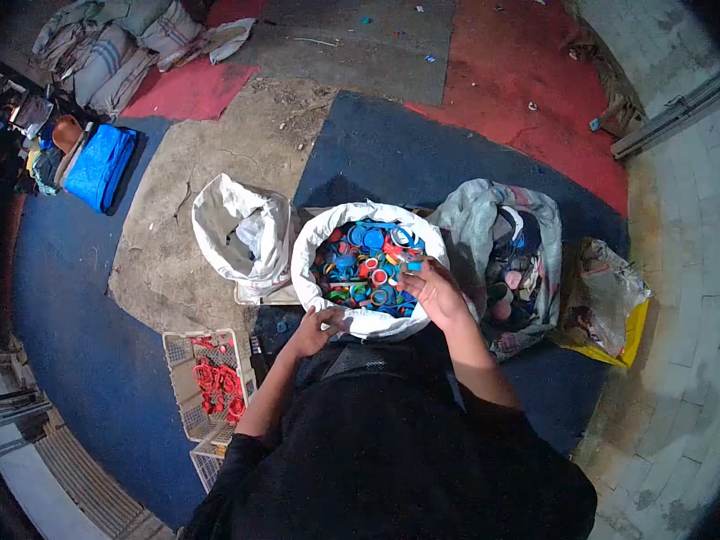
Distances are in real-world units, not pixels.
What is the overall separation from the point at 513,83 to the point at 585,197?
1253mm

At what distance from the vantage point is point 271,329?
1449 mm

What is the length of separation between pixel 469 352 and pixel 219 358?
96.9 cm

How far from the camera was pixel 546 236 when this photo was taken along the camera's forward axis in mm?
757

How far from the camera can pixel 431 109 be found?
5.073ft

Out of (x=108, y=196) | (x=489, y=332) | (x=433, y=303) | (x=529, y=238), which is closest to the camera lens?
(x=433, y=303)

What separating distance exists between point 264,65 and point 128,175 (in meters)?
1.262

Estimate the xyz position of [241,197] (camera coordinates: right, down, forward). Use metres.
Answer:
(-0.343, -0.212, 0.733)

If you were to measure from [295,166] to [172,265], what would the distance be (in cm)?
97.5

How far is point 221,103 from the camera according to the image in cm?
145.1

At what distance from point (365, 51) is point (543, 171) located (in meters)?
1.544

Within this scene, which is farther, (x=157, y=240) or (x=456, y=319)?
(x=157, y=240)

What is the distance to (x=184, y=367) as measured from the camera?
92.1cm

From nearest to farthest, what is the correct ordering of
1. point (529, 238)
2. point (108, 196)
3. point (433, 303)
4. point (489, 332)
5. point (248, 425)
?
point (248, 425)
point (433, 303)
point (489, 332)
point (529, 238)
point (108, 196)

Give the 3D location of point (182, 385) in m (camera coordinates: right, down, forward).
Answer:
(-0.723, 0.470, 0.885)

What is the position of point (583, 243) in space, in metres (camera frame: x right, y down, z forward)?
(0.905, -0.107, 0.843)

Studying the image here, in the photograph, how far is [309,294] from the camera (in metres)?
0.649

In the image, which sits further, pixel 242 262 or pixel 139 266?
pixel 139 266

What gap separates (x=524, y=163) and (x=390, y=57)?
1.233 metres

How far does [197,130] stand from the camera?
4.750 feet

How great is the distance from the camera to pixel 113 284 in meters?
1.436

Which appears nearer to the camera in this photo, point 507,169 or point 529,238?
point 529,238

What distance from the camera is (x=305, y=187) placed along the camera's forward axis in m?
1.453
